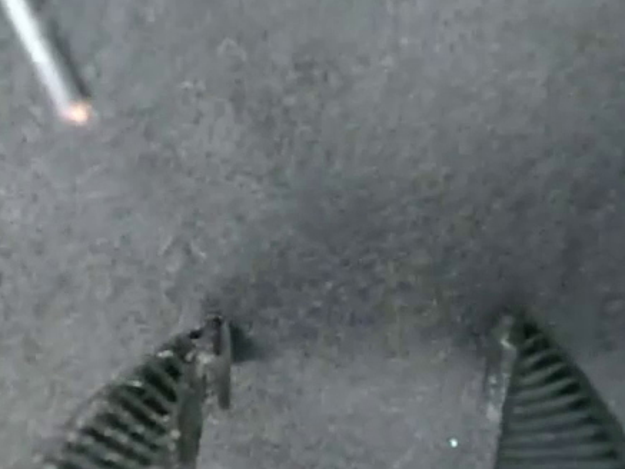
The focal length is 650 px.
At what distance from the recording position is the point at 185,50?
0.307 ft

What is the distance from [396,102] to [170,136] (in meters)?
0.034

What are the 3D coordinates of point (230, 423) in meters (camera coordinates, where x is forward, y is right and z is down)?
(0.124, -0.016, 0.037)

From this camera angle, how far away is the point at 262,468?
0.128 meters

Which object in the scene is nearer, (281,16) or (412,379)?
(281,16)

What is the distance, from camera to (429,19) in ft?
0.300

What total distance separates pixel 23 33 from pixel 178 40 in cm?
2.2

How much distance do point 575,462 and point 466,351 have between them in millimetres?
32

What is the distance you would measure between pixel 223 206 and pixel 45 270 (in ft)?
0.108

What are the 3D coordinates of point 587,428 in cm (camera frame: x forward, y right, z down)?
(9.1, 3.8, 2.7)

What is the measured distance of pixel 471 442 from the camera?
12.6cm

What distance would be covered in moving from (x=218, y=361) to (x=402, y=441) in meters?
0.043

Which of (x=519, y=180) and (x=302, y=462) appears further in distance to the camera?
(x=302, y=462)

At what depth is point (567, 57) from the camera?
0.094 metres

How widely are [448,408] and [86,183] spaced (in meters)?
0.076

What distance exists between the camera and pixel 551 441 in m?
0.090

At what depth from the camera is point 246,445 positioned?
0.126 metres

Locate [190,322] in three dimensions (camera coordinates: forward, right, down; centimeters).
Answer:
(11.4, -2.1, 1.6)

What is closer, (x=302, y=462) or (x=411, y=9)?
(x=411, y=9)

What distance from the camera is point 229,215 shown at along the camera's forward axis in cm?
10.4

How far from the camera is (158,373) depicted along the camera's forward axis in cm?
10.2
